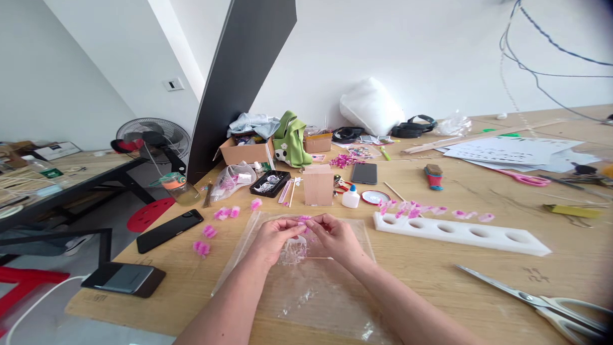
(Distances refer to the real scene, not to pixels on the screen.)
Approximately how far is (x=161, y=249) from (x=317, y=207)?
0.444m

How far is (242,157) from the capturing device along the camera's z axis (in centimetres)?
60.3

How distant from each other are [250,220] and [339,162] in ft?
1.561

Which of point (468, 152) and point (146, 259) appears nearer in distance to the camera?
point (146, 259)

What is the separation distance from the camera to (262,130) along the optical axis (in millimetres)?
637

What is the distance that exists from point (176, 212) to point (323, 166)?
0.581 m

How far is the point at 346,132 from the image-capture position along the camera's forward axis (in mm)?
1061

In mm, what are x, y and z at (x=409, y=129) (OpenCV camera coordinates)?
(548, -316, 993)

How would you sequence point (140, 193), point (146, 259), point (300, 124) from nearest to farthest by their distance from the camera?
1. point (146, 259)
2. point (300, 124)
3. point (140, 193)

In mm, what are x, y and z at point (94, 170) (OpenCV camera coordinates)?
(-1373, -12, 767)

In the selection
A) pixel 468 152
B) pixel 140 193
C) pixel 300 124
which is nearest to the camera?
pixel 300 124

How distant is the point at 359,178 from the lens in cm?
60.9

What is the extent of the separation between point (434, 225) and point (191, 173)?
0.713m

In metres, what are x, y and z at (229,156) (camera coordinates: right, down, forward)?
(-0.310, -0.085, 0.586)

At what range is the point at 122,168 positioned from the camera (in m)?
0.836

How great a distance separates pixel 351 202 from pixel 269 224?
252 mm

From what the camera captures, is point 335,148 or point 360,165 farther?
point 335,148

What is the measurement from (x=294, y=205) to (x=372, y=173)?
0.339 metres

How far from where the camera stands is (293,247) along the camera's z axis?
0.362 metres

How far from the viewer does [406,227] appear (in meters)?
0.403

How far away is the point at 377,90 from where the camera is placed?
3.218ft

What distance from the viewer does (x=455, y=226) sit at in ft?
1.331

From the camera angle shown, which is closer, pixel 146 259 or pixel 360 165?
pixel 146 259
